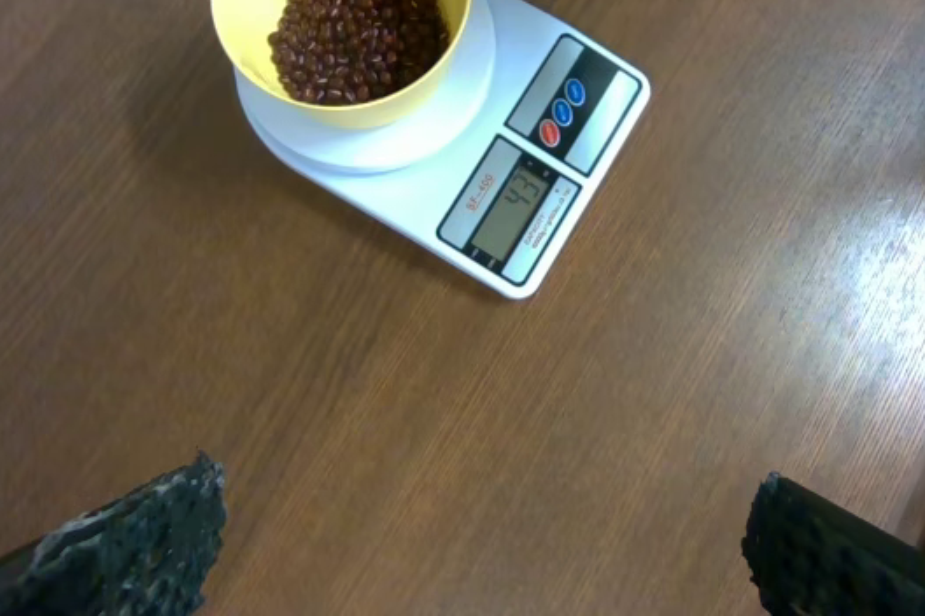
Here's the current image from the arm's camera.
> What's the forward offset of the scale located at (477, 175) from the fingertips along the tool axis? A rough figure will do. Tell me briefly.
0.24 meters forward.
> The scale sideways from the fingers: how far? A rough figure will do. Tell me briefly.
Around 0.01 meters to the left.
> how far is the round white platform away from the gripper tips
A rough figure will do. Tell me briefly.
0.24 meters.
